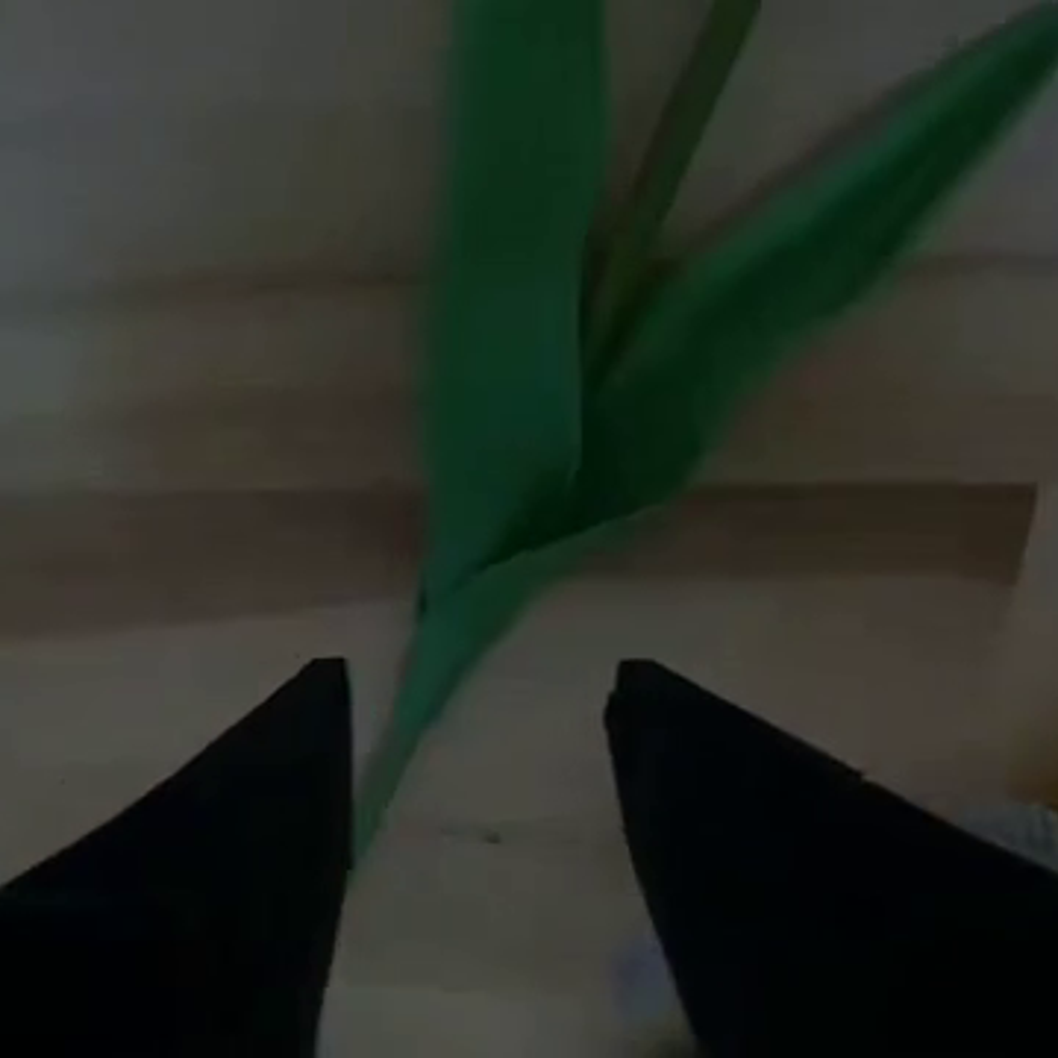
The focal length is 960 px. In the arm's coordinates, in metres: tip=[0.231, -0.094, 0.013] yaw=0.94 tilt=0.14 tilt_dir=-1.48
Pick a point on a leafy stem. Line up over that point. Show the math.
Leafy stem: pixel (509, 354)
Where the gripper would land: (496, 615)
Gap right in the image ≈ 0.000 m
Gap up in the image ≈ 0.036 m
Image right, in the arm's axes = (cos(yaw), sin(yaw)) = (cos(0.94), sin(0.94)) = (0.590, 0.808)
Image up, in the arm's axes = (-sin(yaw), cos(yaw)) = (-0.808, 0.590)
Move = gap right × image right + gap up × image up = 0.000 × (0.590, 0.808) + 0.036 × (-0.808, 0.590) = (-0.029, 0.021) m
New position = tip + move = (0.231, -0.094) + (-0.029, 0.021) = (0.202, -0.073) m
Distance to move = √((-0.029)² + 0.021²) = 0.036 m
Already lined up (within 0.02 m)? 0.036 ≥ 0.02, so no
